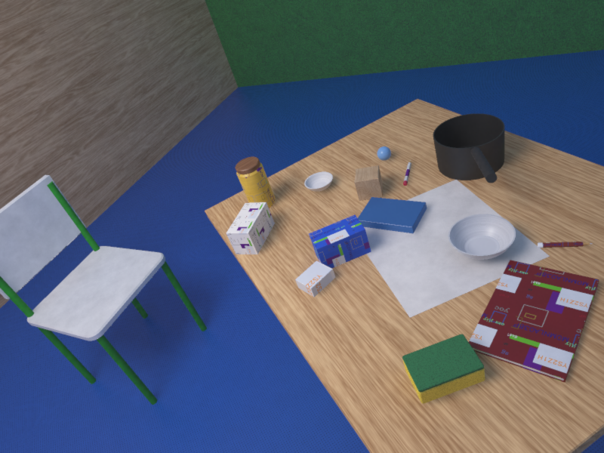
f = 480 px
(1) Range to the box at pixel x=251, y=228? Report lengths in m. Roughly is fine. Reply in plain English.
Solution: The box at pixel x=251, y=228 sits about 1.2 m away.
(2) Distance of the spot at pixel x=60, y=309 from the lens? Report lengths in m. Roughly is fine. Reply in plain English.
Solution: I'd estimate 1.8 m.
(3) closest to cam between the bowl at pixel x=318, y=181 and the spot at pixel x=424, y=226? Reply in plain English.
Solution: Looks like the spot at pixel x=424, y=226.
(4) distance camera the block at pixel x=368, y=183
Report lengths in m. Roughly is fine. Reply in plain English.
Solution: That's 1.2 m.
